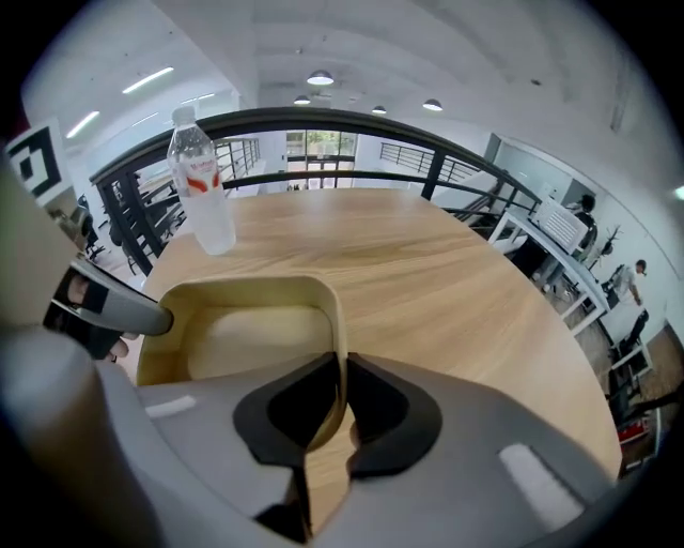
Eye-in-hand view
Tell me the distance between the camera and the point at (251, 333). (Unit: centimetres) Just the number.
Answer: 12.9
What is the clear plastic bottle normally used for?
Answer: Holding drinks such as water
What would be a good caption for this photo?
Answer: A gripper works at a round wooden table in a bright indoor space.
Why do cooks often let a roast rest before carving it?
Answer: Resting helps the meat keep more of its juices when it is cut.
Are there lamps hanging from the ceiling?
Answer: Yes, several are visible.
